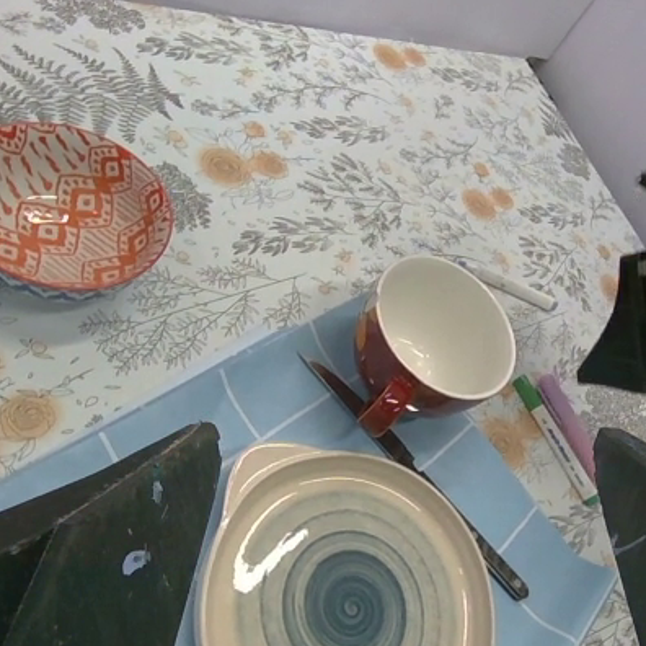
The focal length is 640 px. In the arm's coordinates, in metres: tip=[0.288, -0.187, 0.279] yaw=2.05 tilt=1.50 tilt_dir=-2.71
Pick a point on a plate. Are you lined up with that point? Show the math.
Plate: at (346, 607)
Going straight down, the gripper lands at: (164, 641)
Error right in the image ≈ 0.098 m
Error up in the image ≈ 0.028 m
Image right, in the arm's axes = (cos(yaw), sin(yaw)) = (cos(2.05), sin(2.05)) = (-0.461, 0.887)
Image up, in the arm's axes = (-sin(yaw), cos(yaw)) = (-0.887, -0.461)
Move = error right * image right + error up * image up = 0.098 * (-0.461, 0.887) + 0.028 * (-0.887, -0.461) = (-0.070, 0.074) m
Target = tip + move = (0.288, -0.187) + (-0.070, 0.074) = (0.218, -0.113) m
Length of the move = sqrt((-0.070)^2 + 0.074^2) = 0.102 m
Lined up (within 0.02 m)? 0.102 >= 0.02, so no
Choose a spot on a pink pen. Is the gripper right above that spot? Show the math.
Pink pen: at (557, 400)
Going straight down, the gripper lands at: (164, 641)
Error right in the image ≈ 0.275 m
Error up in the image ≈ 0.219 m
Image right, in the arm's axes = (cos(yaw), sin(yaw)) = (cos(2.05), sin(2.05)) = (-0.461, 0.887)
Image up, in the arm's axes = (-sin(yaw), cos(yaw)) = (-0.887, -0.461)
Move = error right * image right + error up * image up = 0.275 * (-0.461, 0.887) + 0.219 * (-0.887, -0.461) = (-0.321, 0.143) m
Target = tip + move = (0.288, -0.187) + (-0.321, 0.143) = (-0.033, -0.044) m
Length of the move = sqrt((-0.321)^2 + 0.143^2) = 0.351 m
Lined up (within 0.02 m)? 0.351 >= 0.02, so no
